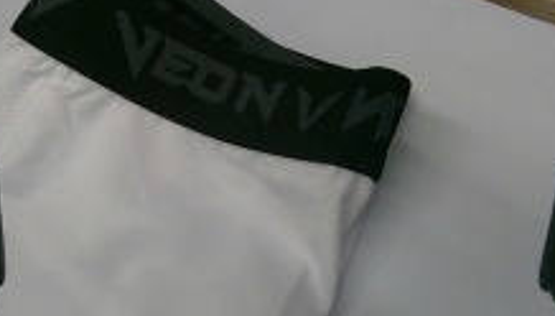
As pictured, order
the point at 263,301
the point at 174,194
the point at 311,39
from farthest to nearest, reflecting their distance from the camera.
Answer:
the point at 311,39, the point at 174,194, the point at 263,301

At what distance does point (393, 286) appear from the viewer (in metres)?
0.18

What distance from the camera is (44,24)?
0.663ft

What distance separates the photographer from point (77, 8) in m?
0.20

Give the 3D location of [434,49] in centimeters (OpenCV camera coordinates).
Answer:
(6.2, -4.3, 22.7)

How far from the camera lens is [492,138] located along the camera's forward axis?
20.1cm

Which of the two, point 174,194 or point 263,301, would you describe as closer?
point 263,301

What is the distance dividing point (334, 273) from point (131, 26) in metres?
0.11

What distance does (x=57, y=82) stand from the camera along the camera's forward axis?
203 mm

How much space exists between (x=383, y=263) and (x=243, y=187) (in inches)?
2.08

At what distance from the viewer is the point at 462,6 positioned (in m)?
0.24

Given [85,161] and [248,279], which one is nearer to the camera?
[248,279]

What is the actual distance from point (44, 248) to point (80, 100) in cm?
5.6

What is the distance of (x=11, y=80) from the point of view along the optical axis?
20.5 cm

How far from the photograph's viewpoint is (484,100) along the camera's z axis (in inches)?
8.30

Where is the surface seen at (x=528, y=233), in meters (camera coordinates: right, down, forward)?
(0.077, 0.023, 0.181)

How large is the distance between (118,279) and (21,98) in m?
0.08

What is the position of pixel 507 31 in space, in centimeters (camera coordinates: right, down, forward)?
(9.1, -5.1, 22.9)

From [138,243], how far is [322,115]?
0.08 m

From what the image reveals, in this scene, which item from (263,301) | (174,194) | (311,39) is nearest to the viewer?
(263,301)

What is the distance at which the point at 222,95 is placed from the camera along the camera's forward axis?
198 millimetres

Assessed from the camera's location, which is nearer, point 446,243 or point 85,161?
point 446,243

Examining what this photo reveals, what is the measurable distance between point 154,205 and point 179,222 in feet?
0.04
